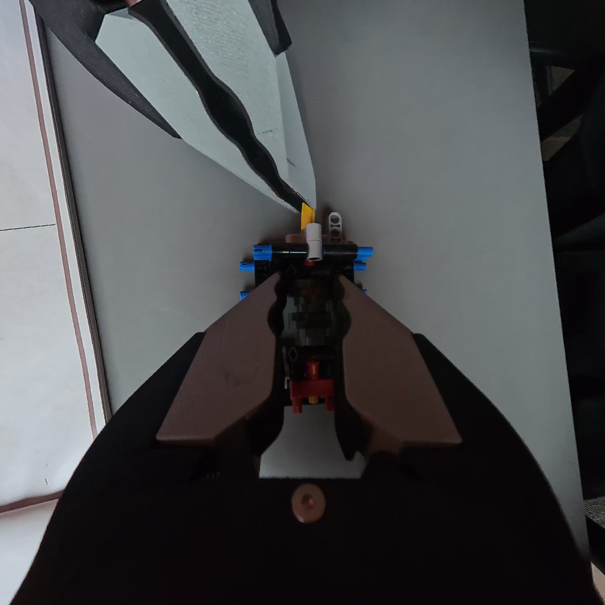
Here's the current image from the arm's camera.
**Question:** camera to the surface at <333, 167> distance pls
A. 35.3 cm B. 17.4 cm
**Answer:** B

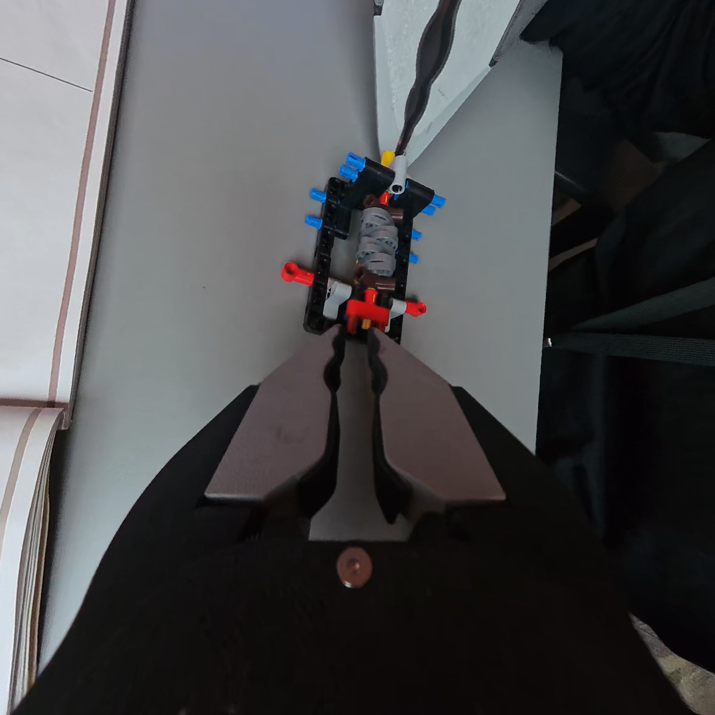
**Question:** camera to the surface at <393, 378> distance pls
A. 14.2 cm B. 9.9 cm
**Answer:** B

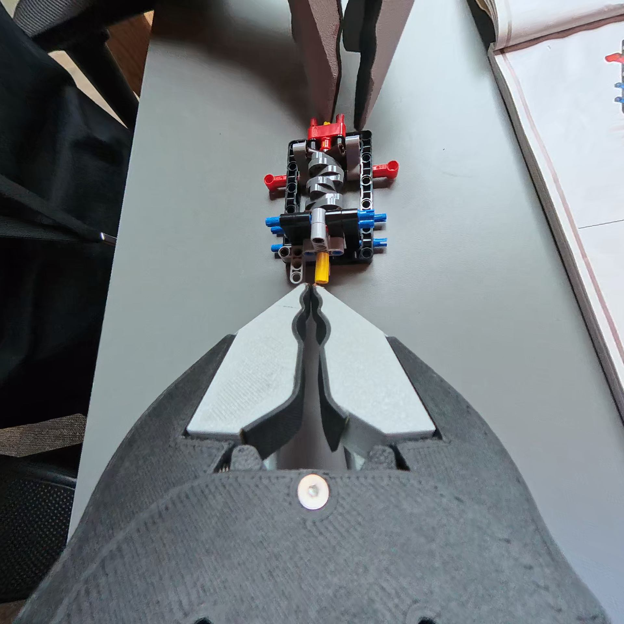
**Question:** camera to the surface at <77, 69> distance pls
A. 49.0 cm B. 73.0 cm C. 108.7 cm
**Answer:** C

